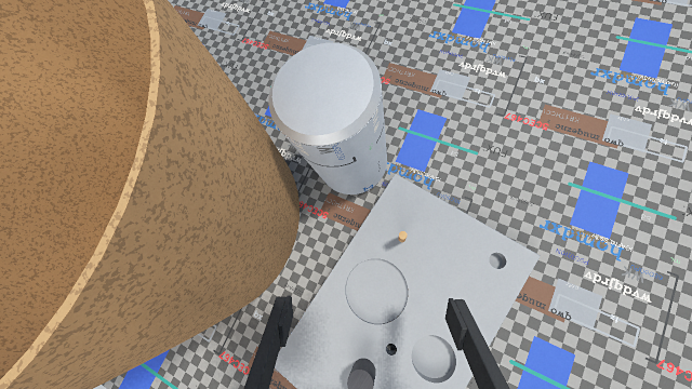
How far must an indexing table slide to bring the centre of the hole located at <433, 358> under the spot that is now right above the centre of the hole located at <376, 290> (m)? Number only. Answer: 0.064
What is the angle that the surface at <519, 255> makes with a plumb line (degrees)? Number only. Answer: 90
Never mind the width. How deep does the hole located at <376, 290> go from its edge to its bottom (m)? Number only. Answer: 0.004
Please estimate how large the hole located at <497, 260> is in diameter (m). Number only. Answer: 0.013
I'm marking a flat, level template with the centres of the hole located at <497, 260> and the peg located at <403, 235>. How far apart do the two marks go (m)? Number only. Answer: 0.075
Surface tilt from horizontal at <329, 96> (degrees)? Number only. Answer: 0
